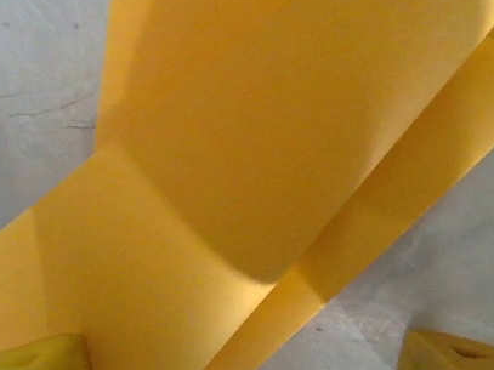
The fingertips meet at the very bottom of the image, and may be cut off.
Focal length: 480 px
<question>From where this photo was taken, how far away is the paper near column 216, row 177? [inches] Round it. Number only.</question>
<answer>3</answer>
